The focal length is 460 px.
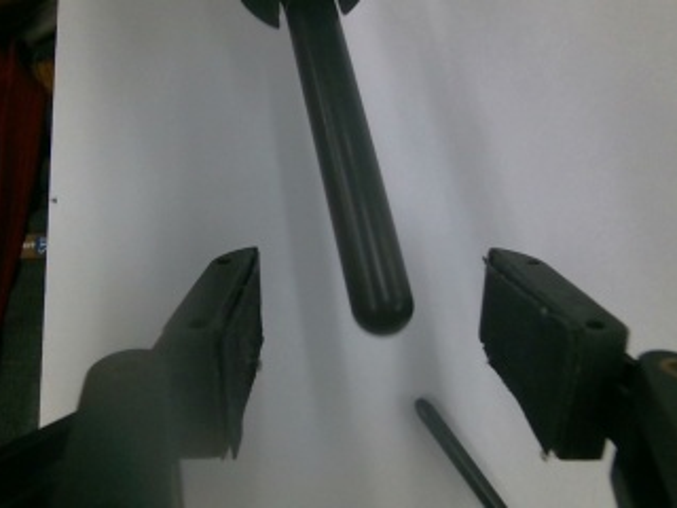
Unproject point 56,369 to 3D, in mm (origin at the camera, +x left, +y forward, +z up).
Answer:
(100, 160, -41)

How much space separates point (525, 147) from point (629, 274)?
5.3cm

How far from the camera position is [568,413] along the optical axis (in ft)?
0.23

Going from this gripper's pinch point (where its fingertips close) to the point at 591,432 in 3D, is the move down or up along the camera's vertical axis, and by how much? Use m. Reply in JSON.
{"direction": "down", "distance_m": 0.021}

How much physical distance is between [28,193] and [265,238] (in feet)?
0.53

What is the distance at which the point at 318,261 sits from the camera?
0.16m

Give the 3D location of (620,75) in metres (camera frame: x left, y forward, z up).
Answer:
(-0.097, 0.158, 0.062)

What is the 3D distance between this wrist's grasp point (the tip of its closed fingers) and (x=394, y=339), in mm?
48

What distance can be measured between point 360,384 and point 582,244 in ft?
0.28

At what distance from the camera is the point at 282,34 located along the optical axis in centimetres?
17.0

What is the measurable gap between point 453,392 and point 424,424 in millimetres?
14

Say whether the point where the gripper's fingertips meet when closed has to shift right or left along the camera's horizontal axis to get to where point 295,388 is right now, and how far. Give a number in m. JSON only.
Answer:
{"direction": "left", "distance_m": 0.022}

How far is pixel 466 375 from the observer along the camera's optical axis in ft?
0.49

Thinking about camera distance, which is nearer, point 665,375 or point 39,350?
point 665,375

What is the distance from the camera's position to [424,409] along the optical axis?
0.15 m

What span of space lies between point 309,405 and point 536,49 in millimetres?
146

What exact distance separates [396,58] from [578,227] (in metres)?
0.09

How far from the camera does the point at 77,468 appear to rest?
0.05 m

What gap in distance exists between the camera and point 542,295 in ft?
0.24

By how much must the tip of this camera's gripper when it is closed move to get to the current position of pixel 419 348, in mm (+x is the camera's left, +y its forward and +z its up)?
(-20, 40, -25)

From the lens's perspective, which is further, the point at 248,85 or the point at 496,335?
the point at 248,85

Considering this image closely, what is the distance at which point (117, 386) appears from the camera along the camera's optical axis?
2.46 inches

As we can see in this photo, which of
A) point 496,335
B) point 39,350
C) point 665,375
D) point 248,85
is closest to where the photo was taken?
point 665,375

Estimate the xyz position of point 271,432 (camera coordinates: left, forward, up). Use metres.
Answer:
(0.022, 0.152, -0.059)

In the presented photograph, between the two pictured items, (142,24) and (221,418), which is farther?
(142,24)

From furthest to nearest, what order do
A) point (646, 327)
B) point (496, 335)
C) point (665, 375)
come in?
point (646, 327), point (496, 335), point (665, 375)

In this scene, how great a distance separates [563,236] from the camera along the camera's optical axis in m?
0.15
